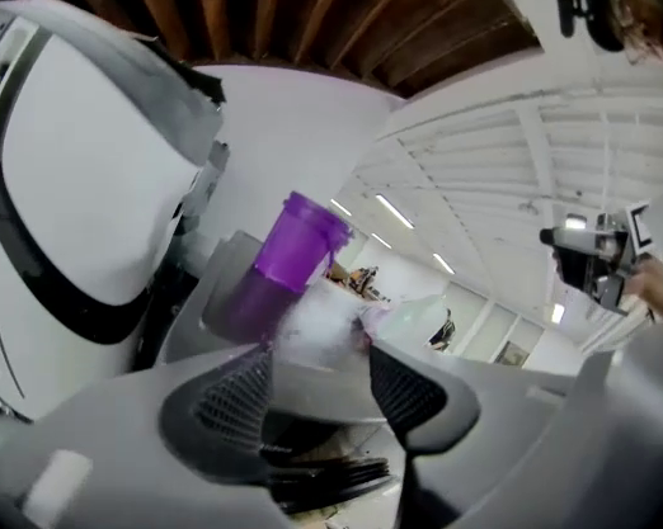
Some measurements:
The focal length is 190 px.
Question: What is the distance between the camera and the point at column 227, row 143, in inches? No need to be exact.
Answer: approx. 41 inches

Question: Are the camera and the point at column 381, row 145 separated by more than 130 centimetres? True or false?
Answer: true

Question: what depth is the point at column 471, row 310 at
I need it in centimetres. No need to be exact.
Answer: approx. 490 centimetres

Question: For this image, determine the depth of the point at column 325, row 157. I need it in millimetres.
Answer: approx. 1363 millimetres

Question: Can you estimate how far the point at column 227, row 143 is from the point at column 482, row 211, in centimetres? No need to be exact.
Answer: approx. 309 centimetres

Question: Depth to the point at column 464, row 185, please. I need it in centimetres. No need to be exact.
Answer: approx. 210 centimetres

